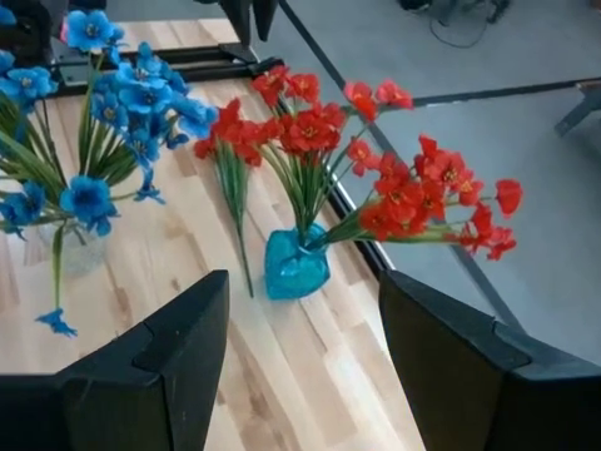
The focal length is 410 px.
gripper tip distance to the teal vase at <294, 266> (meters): 0.373
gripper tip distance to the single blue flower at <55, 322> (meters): 0.261
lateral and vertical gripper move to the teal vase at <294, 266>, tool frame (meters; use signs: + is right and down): (0.010, 0.162)
